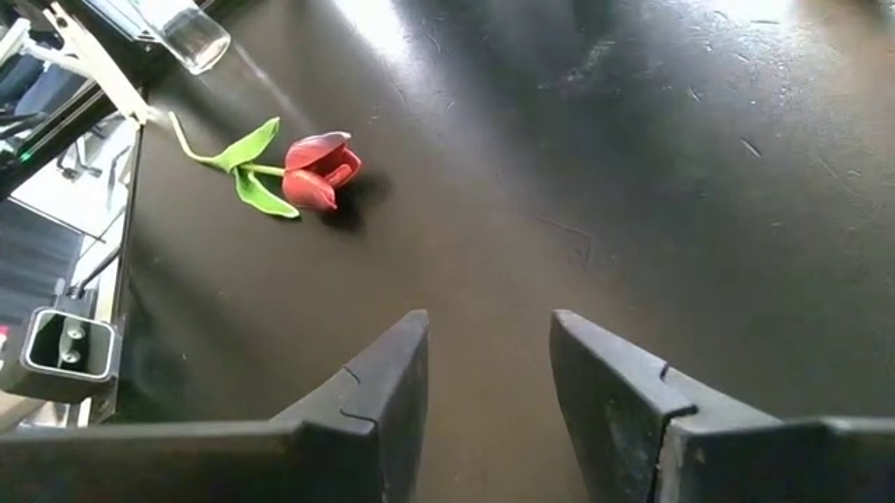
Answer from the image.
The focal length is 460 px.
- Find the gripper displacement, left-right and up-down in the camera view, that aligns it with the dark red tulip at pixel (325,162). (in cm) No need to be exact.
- Left 9 centimetres and up 1 centimetre.
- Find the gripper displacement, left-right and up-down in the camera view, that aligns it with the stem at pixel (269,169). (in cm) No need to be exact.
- Left 14 centimetres and up 0 centimetres.
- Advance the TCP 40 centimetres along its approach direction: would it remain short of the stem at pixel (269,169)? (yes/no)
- No.
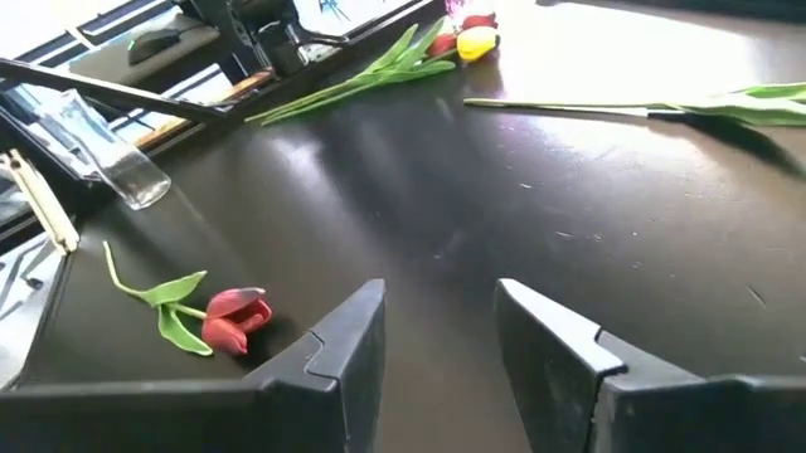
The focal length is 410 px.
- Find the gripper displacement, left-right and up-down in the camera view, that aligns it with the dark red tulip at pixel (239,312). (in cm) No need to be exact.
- Left 13 centimetres and down 10 centimetres.
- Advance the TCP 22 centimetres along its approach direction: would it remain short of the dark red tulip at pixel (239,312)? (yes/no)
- No.
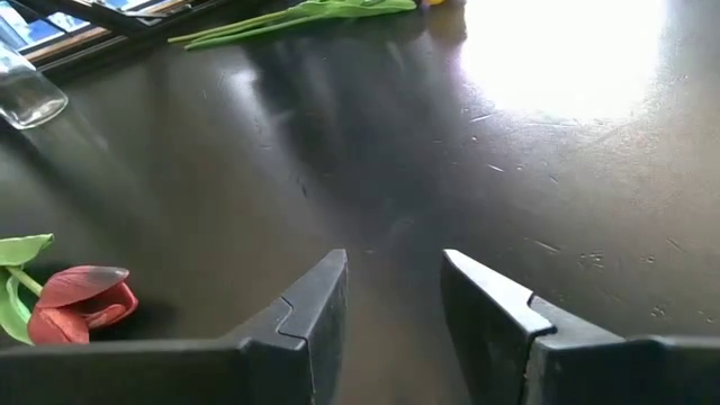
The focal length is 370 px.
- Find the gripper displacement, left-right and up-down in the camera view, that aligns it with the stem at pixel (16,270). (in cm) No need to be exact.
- Left 22 centimetres and down 6 centimetres.
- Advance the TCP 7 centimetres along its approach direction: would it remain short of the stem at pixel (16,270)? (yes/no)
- Yes.
